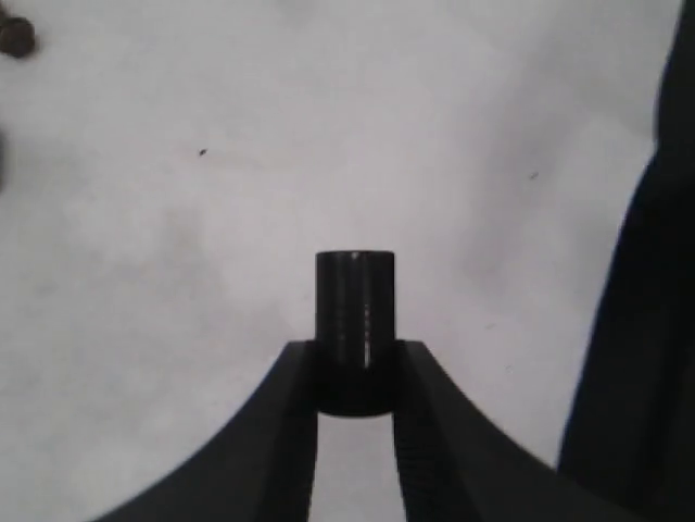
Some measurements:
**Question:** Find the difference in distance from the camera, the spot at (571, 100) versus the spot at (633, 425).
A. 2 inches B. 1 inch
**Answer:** A. 2 inches

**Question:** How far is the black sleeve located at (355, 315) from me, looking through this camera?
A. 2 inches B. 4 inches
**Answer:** B. 4 inches

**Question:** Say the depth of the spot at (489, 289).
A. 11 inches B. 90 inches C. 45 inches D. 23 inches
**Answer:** A. 11 inches

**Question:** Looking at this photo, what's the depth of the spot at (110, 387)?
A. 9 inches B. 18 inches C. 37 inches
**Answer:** A. 9 inches

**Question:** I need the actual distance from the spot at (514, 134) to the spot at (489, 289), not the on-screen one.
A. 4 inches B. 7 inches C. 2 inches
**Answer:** A. 4 inches

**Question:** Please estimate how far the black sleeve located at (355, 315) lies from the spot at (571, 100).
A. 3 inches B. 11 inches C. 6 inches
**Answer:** B. 11 inches

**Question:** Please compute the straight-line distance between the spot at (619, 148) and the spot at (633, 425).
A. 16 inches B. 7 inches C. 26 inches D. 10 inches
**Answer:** B. 7 inches

